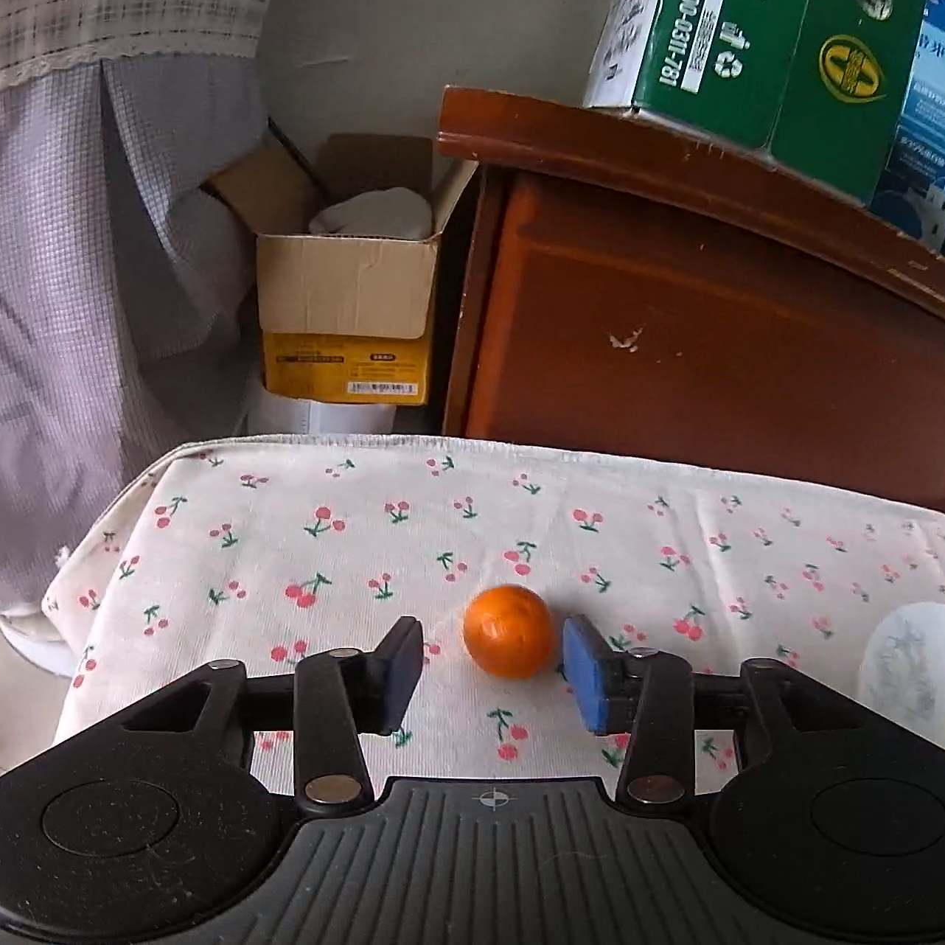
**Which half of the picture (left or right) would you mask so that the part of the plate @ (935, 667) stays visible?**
left

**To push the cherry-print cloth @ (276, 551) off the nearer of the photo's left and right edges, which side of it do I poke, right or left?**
right

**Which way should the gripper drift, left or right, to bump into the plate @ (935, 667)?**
right

